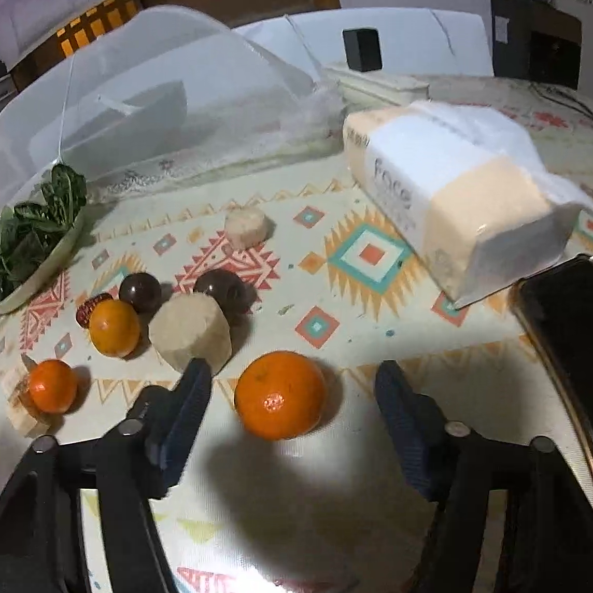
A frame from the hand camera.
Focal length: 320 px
Estimate the beige cut chunk at (188, 327)'s real width, not how big it looks in the image. A rough figure will do. I'd say 4 cm.
Report the point-to-point distance between the dark fruit at (139, 290) and the beige cut chunk at (188, 327). A rough figure will do. The distance is about 6 cm.
From the camera's point of view, is the dark fruit at (139, 290) or the orange at (280, 393) farther away? Probably the dark fruit.
